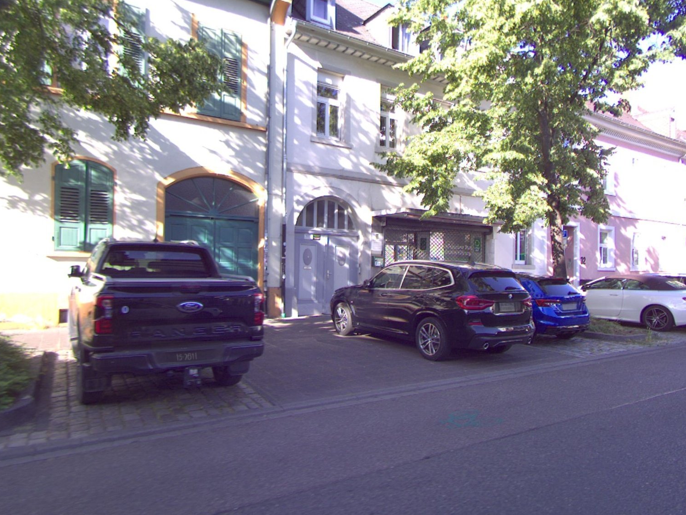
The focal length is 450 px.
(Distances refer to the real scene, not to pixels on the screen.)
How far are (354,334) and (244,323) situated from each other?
508 centimetres

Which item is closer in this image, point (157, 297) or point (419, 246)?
point (157, 297)

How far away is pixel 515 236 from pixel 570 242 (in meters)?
3.86

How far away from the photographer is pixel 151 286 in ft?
14.5

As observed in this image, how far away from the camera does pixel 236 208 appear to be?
49.7ft

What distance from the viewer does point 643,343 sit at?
31.5 feet

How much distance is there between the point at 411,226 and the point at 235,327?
12.2 metres

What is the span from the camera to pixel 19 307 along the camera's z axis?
957cm

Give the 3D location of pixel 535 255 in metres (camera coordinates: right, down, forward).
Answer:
(8.20, -0.07, 19.55)

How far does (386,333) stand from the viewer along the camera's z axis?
10.1m

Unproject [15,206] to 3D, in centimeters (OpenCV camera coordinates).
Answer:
(-716, -108, 959)

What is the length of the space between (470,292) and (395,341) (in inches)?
89.2

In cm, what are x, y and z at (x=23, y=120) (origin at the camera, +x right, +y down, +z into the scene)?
(-503, -206, 692)

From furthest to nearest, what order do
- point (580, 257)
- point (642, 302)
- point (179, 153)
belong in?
point (580, 257)
point (642, 302)
point (179, 153)

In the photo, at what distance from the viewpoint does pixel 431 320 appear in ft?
25.3

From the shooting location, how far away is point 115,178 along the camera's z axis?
1068cm

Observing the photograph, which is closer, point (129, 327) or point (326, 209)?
point (129, 327)

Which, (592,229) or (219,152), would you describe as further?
(592,229)

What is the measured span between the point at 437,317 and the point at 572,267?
16.2 metres

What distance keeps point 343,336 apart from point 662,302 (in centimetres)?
849

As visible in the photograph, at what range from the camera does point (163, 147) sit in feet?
37.0

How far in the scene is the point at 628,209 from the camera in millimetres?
23633

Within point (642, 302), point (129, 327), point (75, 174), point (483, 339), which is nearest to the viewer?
point (129, 327)
